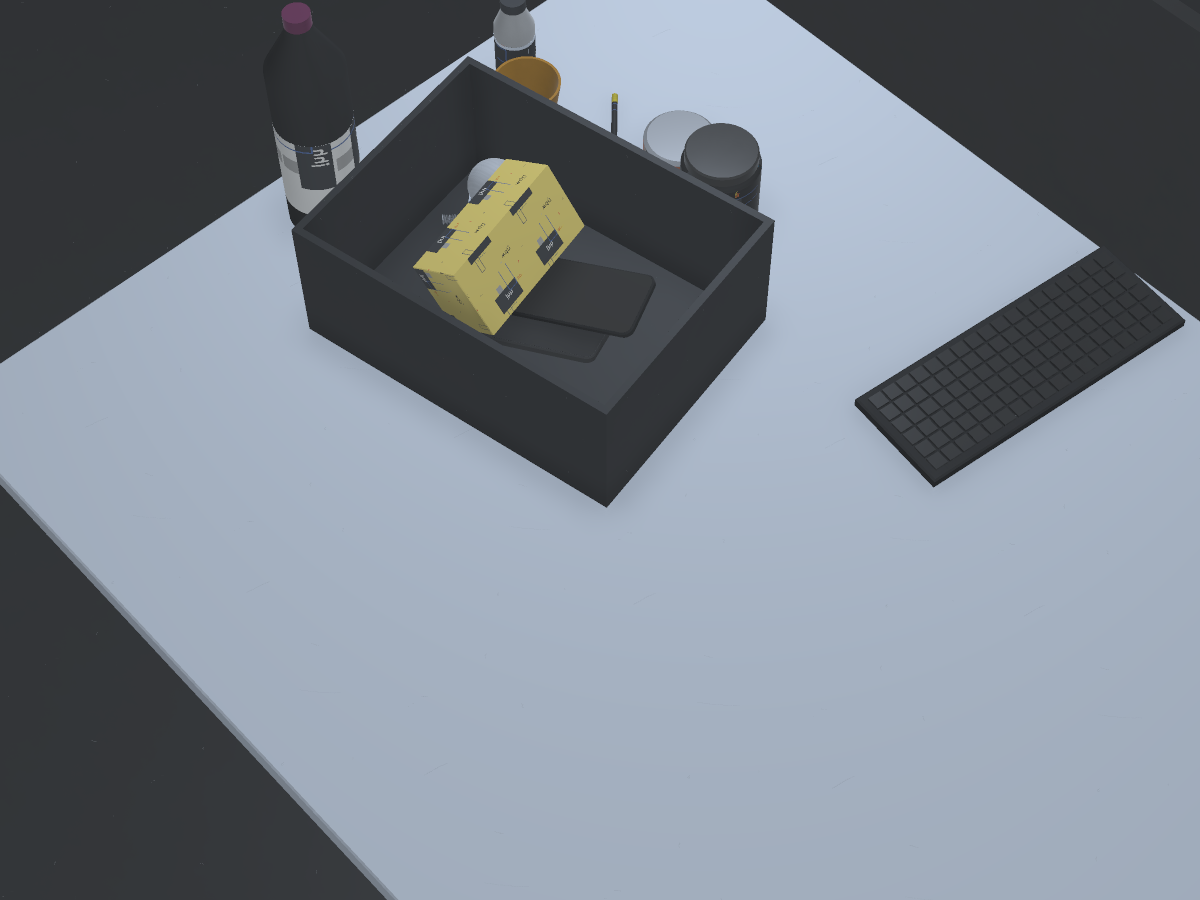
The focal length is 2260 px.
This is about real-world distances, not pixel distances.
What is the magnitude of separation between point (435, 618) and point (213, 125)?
1709 mm

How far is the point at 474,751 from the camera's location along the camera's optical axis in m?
2.194

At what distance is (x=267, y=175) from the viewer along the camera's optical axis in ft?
12.127

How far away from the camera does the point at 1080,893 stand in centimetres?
211.0

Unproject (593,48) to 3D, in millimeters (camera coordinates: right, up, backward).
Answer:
(-8, 481, -2709)

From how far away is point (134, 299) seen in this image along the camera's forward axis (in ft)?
8.209

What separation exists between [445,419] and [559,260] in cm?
21.0

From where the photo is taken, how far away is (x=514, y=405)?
7.584 ft

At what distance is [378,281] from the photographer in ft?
7.547

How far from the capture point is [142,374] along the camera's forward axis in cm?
244.5

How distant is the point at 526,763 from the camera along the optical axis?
2.187 meters

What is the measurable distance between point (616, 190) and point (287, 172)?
0.360 m

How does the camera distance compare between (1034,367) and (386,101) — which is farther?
(386,101)

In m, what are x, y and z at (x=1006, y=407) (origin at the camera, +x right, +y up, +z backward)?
(0.430, 0.045, -2.396)

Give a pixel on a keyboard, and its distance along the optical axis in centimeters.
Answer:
[1018, 365], 242.6 centimeters

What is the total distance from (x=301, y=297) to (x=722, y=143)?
494 mm

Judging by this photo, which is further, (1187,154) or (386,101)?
(386,101)

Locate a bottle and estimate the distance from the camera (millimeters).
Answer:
(309, 111), 2374 millimeters
